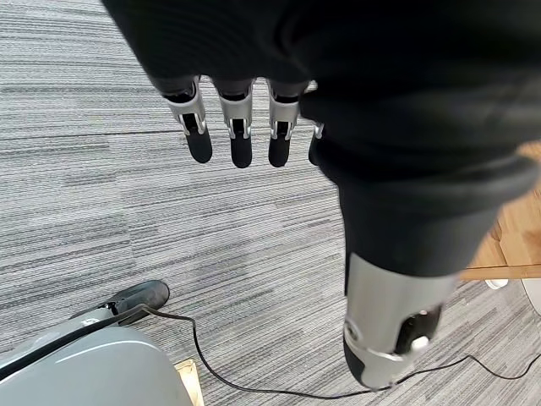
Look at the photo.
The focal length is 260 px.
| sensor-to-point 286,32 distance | 6.3 cm |
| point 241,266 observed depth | 63.3 cm |
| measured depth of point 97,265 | 52.3 cm |
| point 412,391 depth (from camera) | 75.5 cm |
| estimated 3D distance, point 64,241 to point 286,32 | 61.2 cm |
